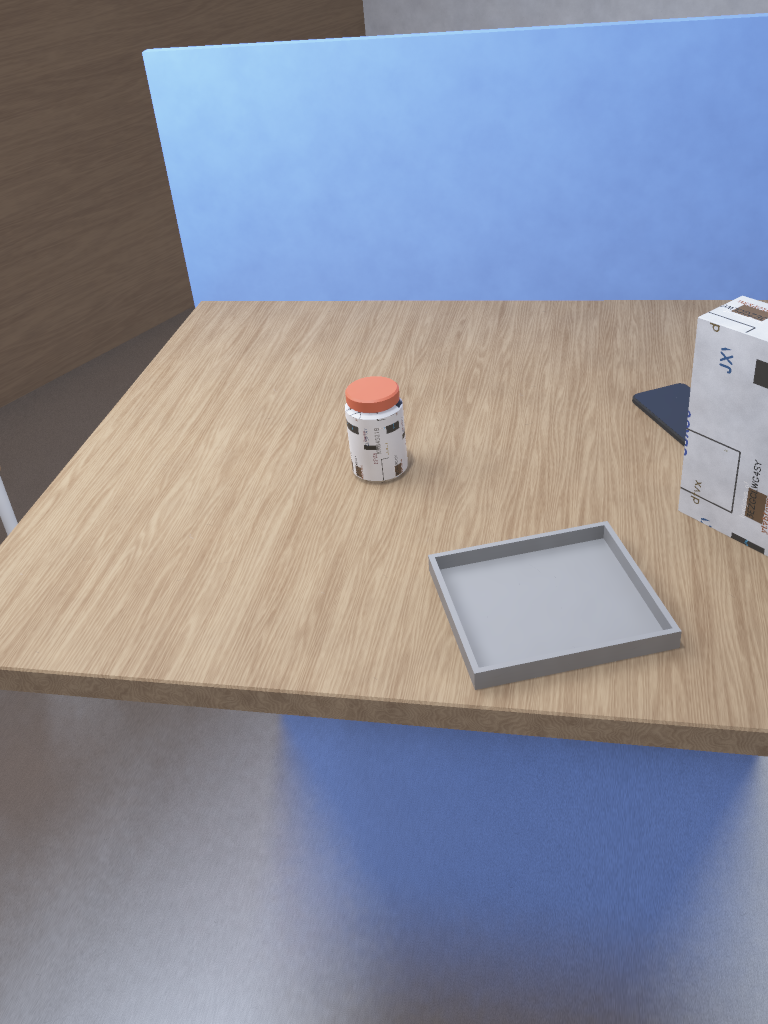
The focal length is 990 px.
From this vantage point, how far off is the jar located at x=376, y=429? 1.03 m.
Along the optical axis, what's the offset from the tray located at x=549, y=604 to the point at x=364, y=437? 0.15 m.
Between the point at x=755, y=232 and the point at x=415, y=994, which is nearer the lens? The point at x=755, y=232.
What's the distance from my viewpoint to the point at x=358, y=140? 1.34 m.
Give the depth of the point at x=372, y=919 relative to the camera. 1.64 m.
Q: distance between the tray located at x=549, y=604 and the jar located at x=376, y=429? 0.27 m.
